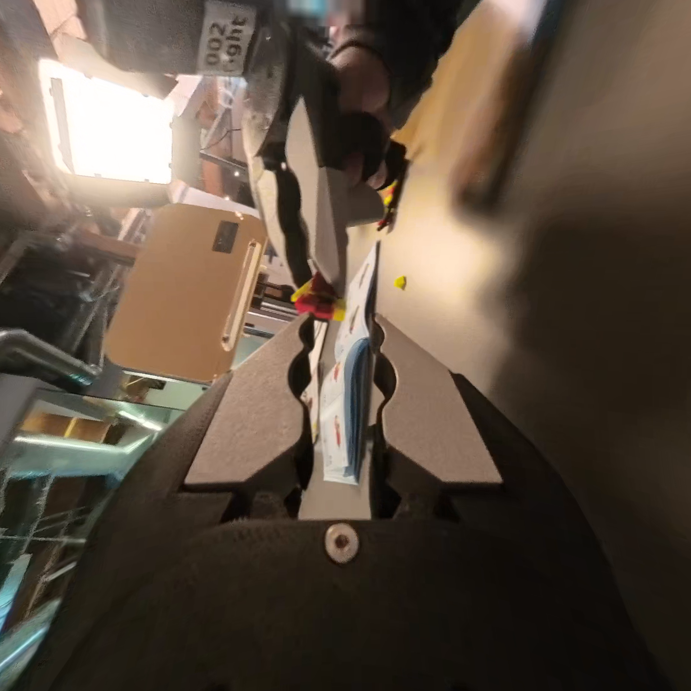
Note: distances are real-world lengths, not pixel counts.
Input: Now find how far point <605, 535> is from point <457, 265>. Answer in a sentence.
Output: The estimated distance from point <605, 535> to point <457, 265> is 0.14 metres.
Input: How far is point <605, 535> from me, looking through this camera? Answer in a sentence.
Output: The distance from the camera to point <605, 535> is 0.08 metres.
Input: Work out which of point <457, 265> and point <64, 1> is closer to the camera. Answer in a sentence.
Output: When point <457, 265> and point <64, 1> are compared by distance to the camera, the closer is point <457, 265>.
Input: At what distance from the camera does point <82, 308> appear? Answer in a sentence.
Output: Point <82, 308> lies at roughly 2.95 metres from the camera.
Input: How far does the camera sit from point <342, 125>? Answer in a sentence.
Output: Point <342, 125> lies at roughly 0.15 metres from the camera.
